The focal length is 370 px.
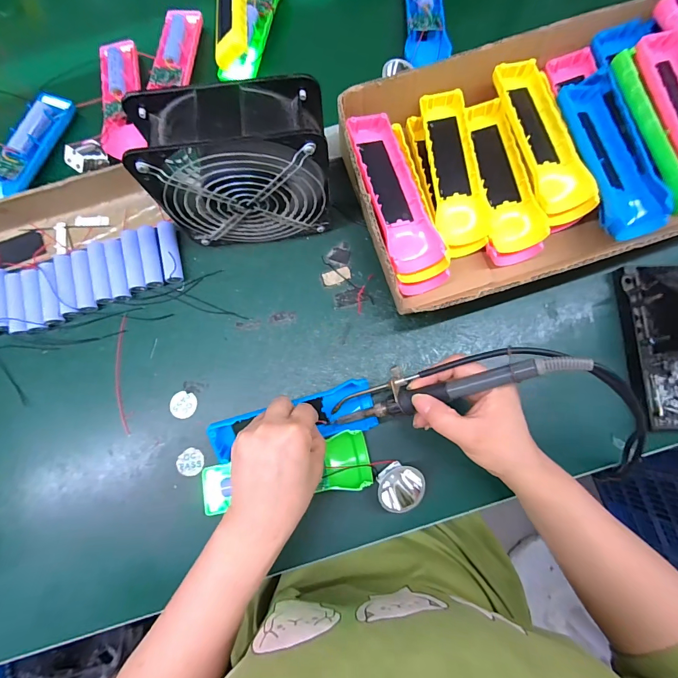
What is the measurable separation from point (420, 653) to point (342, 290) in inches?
11.61

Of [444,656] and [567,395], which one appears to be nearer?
[444,656]

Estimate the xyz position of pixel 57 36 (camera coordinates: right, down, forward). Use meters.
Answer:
(-0.507, -0.545, 0.658)

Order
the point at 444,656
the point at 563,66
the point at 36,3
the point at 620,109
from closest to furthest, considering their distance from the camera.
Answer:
the point at 444,656 → the point at 620,109 → the point at 563,66 → the point at 36,3

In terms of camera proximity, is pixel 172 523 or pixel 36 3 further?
pixel 36 3

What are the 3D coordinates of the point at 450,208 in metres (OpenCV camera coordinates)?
(0.108, -0.126, 0.354)

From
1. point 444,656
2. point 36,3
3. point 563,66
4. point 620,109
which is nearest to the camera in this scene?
point 444,656

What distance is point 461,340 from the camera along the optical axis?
0.374 meters

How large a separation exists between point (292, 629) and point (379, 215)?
317 mm

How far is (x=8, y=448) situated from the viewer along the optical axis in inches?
14.73

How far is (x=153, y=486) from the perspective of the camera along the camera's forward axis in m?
0.363

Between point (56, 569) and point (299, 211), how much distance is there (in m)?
0.415

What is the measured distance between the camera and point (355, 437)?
0.352m

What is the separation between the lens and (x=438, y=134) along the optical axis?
14.75 inches

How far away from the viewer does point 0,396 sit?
0.381 m

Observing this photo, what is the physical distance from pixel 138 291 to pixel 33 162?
201 millimetres

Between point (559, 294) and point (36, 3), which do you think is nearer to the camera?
point (559, 294)

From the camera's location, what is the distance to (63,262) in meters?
0.391

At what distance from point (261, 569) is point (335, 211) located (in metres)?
0.337

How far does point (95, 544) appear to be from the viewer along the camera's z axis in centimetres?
35.7

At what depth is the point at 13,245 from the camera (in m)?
0.397

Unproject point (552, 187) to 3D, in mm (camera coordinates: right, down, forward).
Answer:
(204, -144, 349)

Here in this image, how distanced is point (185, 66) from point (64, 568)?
0.554m
